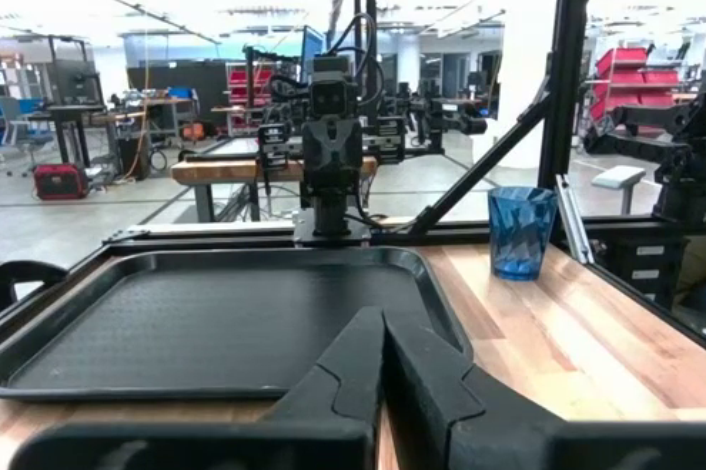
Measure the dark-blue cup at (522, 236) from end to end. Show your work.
Actual size ≈ 13.1 cm
Opposite edges: (522, 187), (522, 279)
Size in the image = 279 - 187 = 92 px
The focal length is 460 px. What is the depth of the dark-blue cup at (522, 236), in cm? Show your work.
Distance = focal length · actual size / size in the image = 460 · 13.1 / 92 = 65.5 cm
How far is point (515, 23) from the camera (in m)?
4.560
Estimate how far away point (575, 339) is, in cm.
48.6
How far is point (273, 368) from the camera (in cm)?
44.8
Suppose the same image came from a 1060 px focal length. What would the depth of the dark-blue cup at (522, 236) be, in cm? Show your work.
Distance = focal length · actual size / size in the image = 1060 · 13.1 / 92 = 150.9 cm
